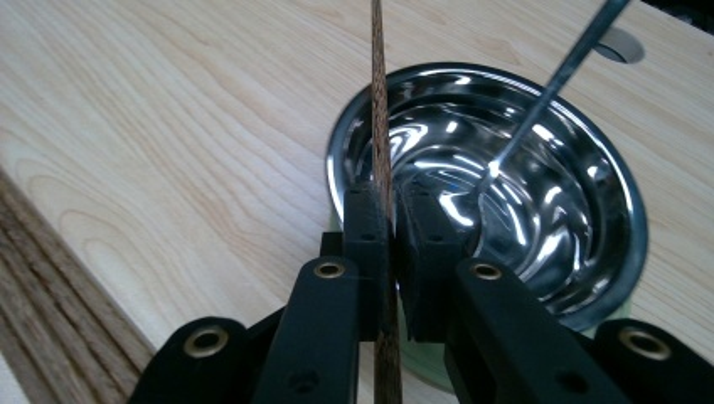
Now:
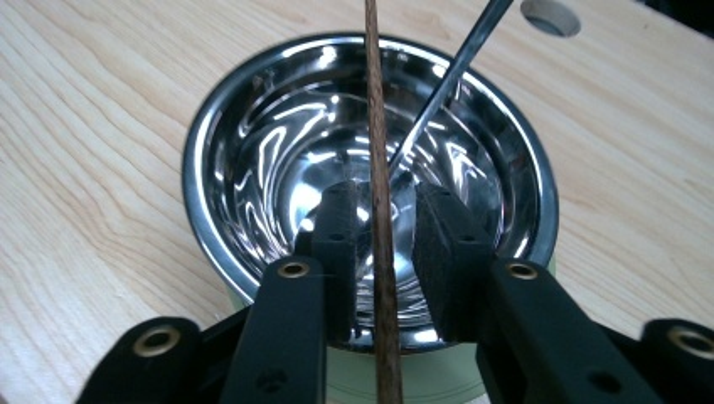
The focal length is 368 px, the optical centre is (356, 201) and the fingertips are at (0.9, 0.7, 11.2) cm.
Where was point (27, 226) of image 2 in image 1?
[171, 222]
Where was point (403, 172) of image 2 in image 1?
[491, 186]
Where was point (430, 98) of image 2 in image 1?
[521, 123]
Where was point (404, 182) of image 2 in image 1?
[493, 196]
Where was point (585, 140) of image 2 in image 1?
[653, 163]
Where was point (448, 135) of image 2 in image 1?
[538, 156]
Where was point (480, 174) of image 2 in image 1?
[567, 193]
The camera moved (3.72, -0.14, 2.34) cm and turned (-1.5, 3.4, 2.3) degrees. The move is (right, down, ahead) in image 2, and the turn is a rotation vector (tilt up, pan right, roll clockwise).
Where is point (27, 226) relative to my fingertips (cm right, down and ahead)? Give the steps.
Match in image 1: (171, 222)
Lens distortion: small
With the camera's turn undone = (171, 222) rotated by (1.5, -3.4, -2.3) degrees = (144, 221)
Shift in x = 144 - 27 = 117 px
Pixels from centre = 144 - 356 = -212 px
Depth = (focal length * move right - pixels from centre * move ahead) / shift = (368 * 3.72 - (-212) * 2.34) / 117 = (1368.96 - (-496.08)) / 117 = 1865.04 / 117 = 15.9 cm
Right of the camera ~ -14.4 cm
Down from the camera ~ 1.1 cm
From the fingertips = (right, down, depth) - fingertips = (-14.4, 1.1, 15.9) - (0.9, 0.7, 11.2) = (-15.3, 0.4, 4.7) cm
Between the fingers? no
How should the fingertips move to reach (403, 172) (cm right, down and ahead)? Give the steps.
Match in image 1: (491, 186)
Lens distortion: small
With the camera's turn undone = (491, 186) rotated by (1.5, -3.4, -2.3) degrees = (466, 172)
Shift in x = 466 - 403 = 63 px
Pixels from centre = 466 - 356 = 110 px
Depth = (focal length * move right - pixels from centre * move ahead) / shift = (368 * 3.72 - 110 * 2.34) / 63 = (1368.96 - 257.4) / 63 = 1111.56 / 63 = 17.6 cm
Right of the camera = (x - centre x) * depth / focal length = (403 - 356) * 17.6 / 368 = 2.2 cm
Down from the camera = (y - centre y) * depth / focal length = (172 - 201) * 17.6 / 368 = -1.4 cm
From the fingertips = (right, down, depth) - fingertips = (2.2, -1.4, 17.6) - (0.9, 0.7, 11.2) = (1.3, -2.1, 6.4) cm
Between the fingers? no
